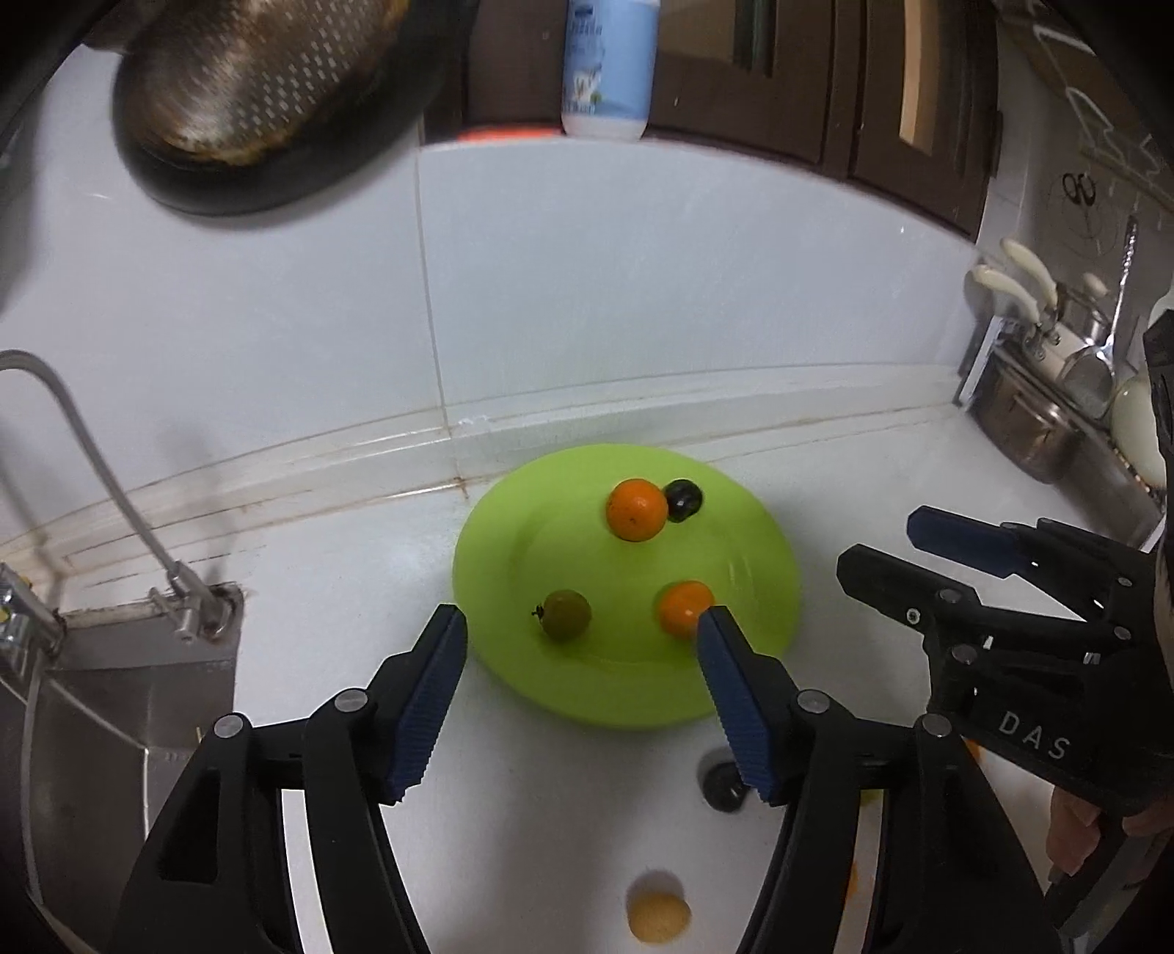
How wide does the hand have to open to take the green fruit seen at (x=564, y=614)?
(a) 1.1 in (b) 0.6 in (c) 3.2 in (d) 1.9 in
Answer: (a) 1.1 in
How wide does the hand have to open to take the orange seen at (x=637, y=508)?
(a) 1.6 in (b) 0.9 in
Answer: (a) 1.6 in
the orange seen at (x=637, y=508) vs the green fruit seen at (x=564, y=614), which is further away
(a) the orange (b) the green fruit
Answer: (a) the orange
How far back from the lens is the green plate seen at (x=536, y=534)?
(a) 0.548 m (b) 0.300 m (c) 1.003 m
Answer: (b) 0.300 m
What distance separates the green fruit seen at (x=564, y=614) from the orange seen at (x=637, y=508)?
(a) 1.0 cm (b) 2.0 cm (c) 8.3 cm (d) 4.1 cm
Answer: (c) 8.3 cm
